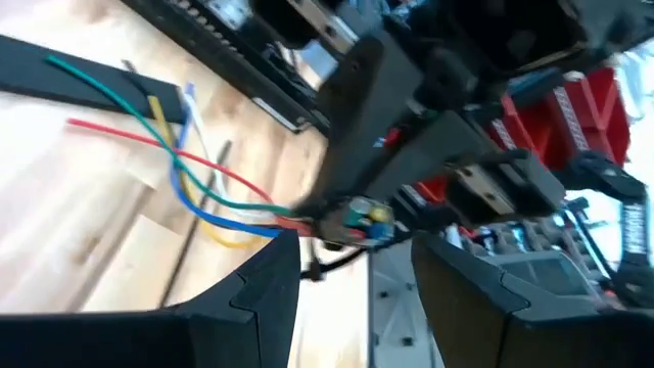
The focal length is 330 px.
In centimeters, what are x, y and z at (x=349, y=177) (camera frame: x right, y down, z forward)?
(0.8, -0.4, 13.4)

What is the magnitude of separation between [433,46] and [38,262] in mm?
295

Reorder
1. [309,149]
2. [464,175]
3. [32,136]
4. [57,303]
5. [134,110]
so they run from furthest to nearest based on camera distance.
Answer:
[309,149] → [134,110] → [32,136] → [57,303] → [464,175]

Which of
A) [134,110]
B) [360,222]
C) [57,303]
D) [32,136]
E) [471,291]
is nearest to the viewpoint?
[471,291]

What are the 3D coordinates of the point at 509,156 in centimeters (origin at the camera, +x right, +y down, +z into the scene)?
(9.5, -1.6, 17.4)

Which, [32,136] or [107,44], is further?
[107,44]

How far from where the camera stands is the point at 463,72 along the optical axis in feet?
0.475

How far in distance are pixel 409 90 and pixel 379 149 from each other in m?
0.028

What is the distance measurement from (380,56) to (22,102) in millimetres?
307

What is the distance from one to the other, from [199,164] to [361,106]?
1.003ft

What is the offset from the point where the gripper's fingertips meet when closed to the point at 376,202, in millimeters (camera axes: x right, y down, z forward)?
(9, -13, 27)

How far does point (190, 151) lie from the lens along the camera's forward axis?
388mm

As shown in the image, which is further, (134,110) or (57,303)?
(134,110)

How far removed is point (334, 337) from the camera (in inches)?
17.73

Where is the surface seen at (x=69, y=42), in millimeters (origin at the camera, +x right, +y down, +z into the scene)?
(-256, -143, 323)

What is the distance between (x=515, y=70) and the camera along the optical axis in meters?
0.142

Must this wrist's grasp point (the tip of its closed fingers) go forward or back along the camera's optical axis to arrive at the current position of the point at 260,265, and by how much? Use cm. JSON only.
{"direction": "back", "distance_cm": 3.3}

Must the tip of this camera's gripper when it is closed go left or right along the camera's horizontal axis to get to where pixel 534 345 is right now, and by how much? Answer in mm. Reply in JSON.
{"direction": "right", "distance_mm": 23}

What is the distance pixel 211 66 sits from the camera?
47.1 cm

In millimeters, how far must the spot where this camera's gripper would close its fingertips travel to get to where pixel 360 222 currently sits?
17

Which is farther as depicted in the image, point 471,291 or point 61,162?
point 61,162

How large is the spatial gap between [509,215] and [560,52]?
9.7cm

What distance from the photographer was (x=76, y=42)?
1.078 feet

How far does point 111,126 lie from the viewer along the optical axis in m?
0.323

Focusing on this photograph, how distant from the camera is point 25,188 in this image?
0.813 ft

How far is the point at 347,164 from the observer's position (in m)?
0.133

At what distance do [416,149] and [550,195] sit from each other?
8.9 cm
